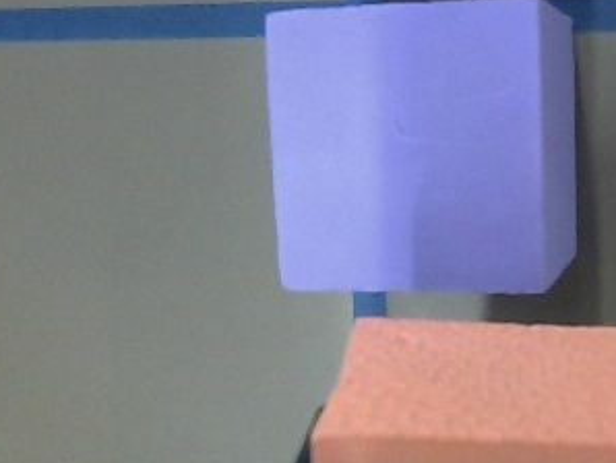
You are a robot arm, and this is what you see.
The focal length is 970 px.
Question: From the camera's point of view, is the point at column 521, row 404 more than 0.3 m away? Reply YES or NO.
Answer: NO

Question: does the point at column 207, row 286 sit further than 0.2 m away from the lens
Reply YES or NO.
Answer: YES

Question: Which is closer: the point at column 375, row 430, the point at column 366, row 356?
Answer: Should be the point at column 375, row 430.

Question: I'd like the distance from the camera to the point at column 300, row 232. Answer in m. No need to be exact.
Answer: Somewhere near 0.21 m.

